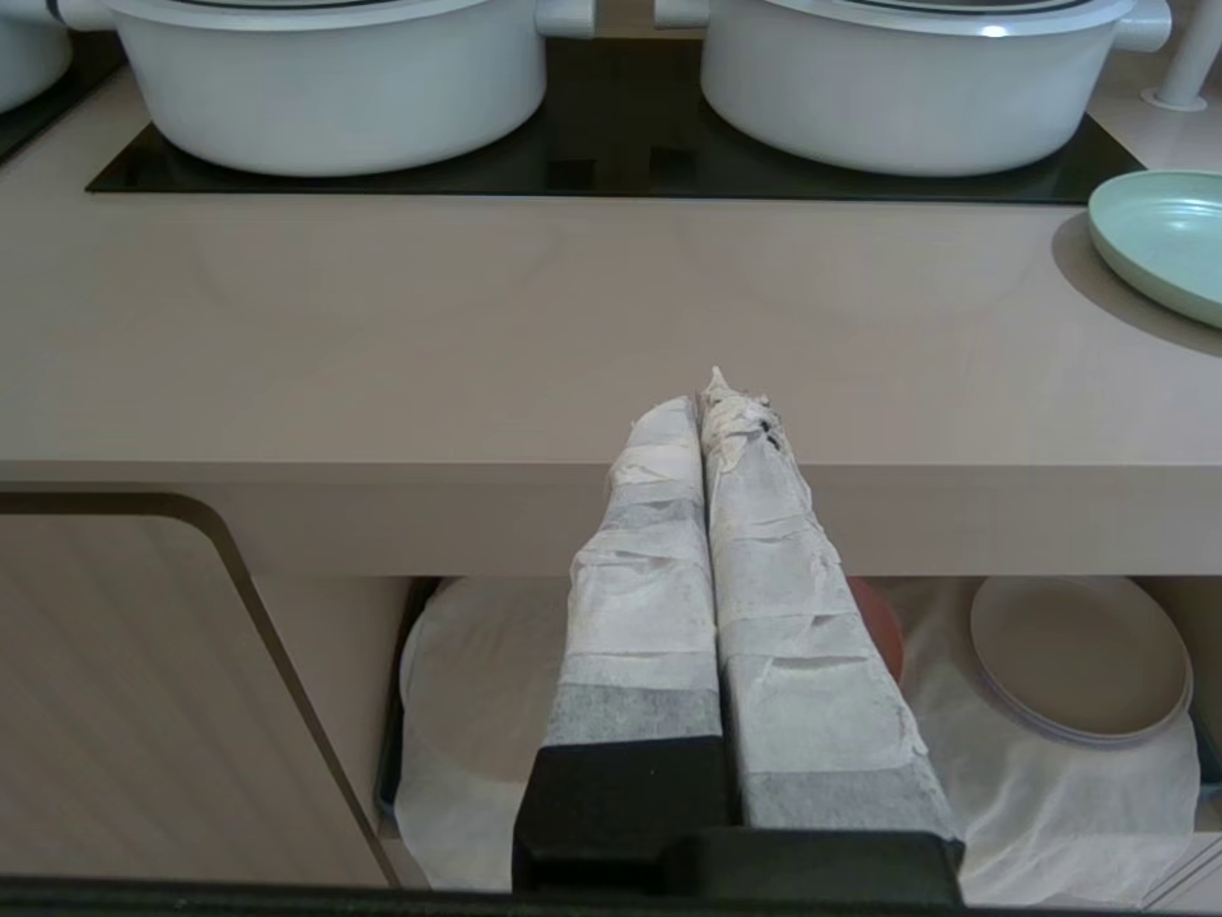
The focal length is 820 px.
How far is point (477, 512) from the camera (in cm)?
41.2
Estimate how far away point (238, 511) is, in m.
0.411
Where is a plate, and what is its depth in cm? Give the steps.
Location: (1078, 645)
Edges: (979, 661), (1188, 661)
Size in pixels = 1188 - 979 = 209 px
True size ~ 19.5 cm
Distance from the camera = focal length * true size / size in pixels = 820 * 19.5 / 209 = 76.5 cm
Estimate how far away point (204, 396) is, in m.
0.424
